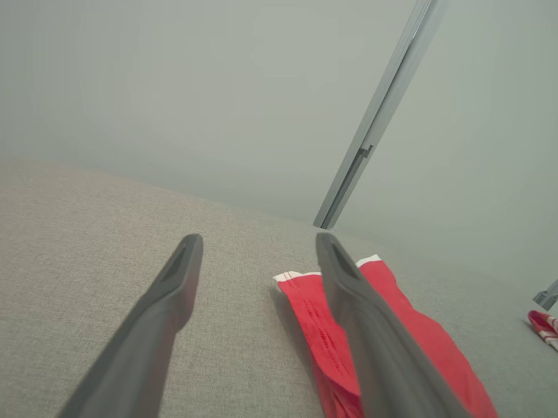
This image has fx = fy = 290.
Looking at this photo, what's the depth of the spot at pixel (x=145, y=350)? 6.3 centimetres from the camera.
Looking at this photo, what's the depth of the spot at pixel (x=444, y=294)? 42.8 centimetres from the camera.
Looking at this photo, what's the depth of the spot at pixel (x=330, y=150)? 71.9 centimetres from the camera.
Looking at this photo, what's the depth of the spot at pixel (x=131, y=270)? 25.4 centimetres from the camera.
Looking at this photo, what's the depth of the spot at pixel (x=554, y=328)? 41.9 centimetres from the camera.
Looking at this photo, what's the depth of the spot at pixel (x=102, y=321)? 20.3 centimetres from the camera.
